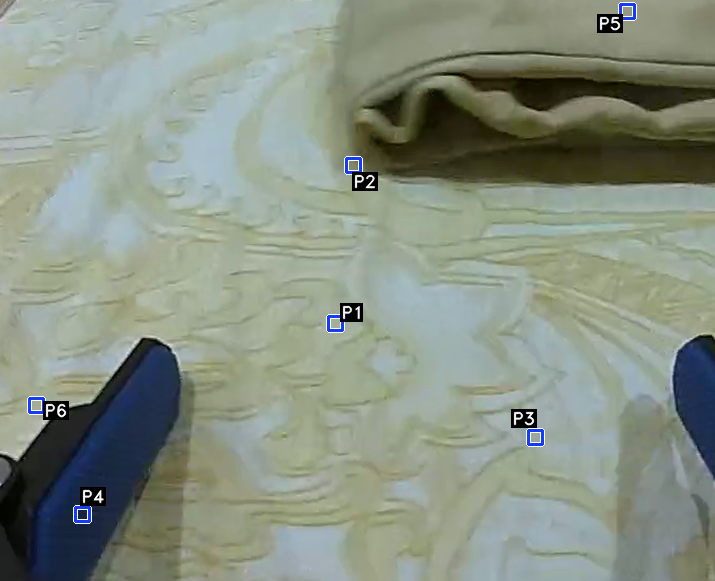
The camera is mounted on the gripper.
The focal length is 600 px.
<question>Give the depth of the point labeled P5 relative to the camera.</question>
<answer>0.16 metres</answer>
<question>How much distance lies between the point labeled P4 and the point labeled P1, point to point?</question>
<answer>0.07 metres</answer>
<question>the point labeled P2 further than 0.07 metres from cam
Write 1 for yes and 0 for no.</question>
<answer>1</answer>
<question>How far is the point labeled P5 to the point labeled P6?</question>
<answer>0.20 metres</answer>
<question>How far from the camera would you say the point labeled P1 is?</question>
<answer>0.13 metres</answer>
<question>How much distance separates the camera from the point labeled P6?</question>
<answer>0.12 metres</answer>
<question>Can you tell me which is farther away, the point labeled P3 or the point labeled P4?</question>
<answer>the point labeled P3</answer>
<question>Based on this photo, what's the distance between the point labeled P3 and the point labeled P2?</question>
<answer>0.09 metres</answer>
